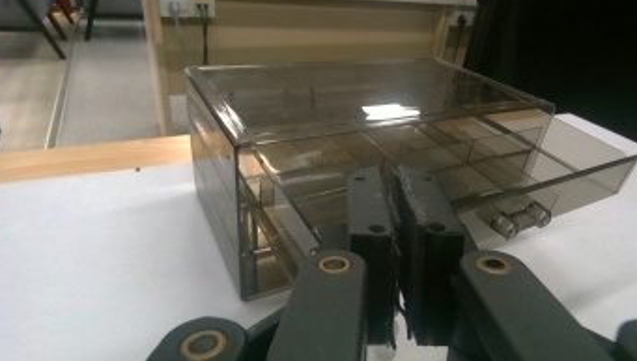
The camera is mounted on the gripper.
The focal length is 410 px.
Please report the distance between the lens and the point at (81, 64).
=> approximately 279.0 centimeters
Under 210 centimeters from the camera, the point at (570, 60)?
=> yes
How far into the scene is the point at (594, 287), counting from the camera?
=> approximately 27.5 centimeters
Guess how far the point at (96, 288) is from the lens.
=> approximately 24.7 centimeters
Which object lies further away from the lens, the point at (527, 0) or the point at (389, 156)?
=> the point at (527, 0)
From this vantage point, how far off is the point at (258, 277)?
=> approximately 23.8 centimeters
